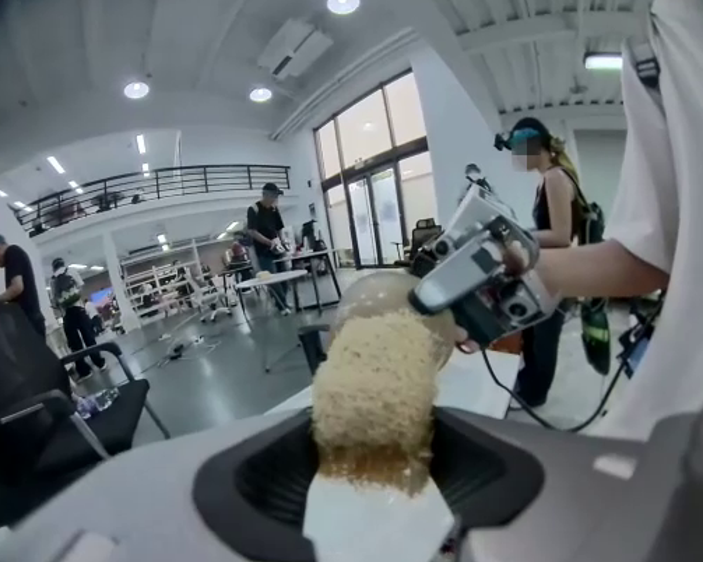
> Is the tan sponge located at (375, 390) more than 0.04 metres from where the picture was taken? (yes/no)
yes
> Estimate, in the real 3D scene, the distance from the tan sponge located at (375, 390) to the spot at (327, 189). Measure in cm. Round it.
~627 centimetres
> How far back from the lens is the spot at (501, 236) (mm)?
Roughly 178 millimetres.
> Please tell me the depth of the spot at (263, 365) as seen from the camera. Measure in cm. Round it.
About 155 centimetres from the camera.
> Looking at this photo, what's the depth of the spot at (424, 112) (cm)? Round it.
The spot at (424, 112) sits about 310 centimetres away.
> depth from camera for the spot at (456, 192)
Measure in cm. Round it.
Roughly 312 centimetres.
